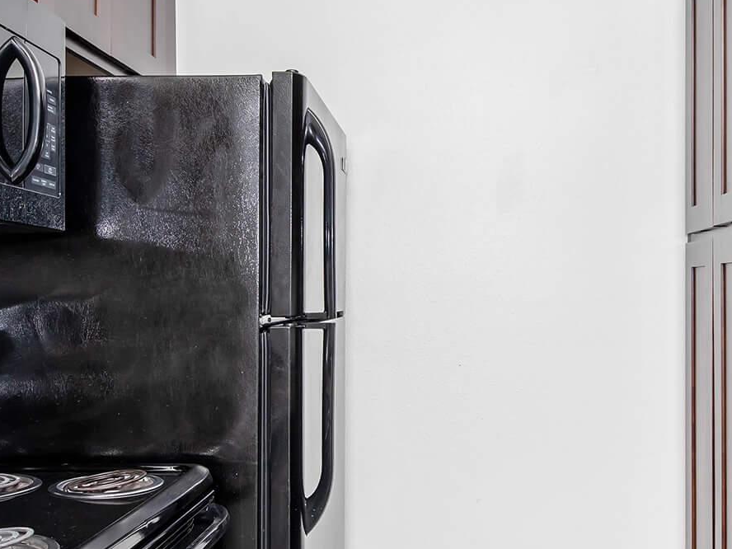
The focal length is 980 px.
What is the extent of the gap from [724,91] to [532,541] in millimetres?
1359

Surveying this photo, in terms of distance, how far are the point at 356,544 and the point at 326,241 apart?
102 centimetres

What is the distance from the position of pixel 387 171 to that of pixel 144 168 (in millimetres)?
1026

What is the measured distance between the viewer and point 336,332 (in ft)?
7.85

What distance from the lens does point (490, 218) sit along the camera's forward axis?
9.19 feet

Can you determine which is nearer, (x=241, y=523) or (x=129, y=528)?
(x=129, y=528)

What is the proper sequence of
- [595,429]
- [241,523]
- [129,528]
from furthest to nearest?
1. [595,429]
2. [241,523]
3. [129,528]

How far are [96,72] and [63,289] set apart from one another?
2.07 feet

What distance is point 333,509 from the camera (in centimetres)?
240

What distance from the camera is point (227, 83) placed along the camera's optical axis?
1.93 metres

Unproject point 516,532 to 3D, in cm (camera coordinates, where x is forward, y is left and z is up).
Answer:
(278, -44, -74)

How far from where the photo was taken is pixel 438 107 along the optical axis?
282 centimetres

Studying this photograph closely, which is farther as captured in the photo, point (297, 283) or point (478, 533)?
point (478, 533)

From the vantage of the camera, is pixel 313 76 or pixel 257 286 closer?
pixel 257 286

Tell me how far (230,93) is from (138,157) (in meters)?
0.22

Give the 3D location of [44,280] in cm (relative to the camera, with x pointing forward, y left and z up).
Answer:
(195, 60, -1)

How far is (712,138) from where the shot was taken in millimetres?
2376

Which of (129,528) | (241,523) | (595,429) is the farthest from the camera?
(595,429)

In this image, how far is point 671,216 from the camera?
2.73 metres

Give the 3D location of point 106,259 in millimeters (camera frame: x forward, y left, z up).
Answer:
(1942, 486, 30)

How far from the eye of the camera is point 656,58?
9.01ft

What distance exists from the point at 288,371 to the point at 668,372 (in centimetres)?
128

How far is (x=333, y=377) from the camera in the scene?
7.54 ft
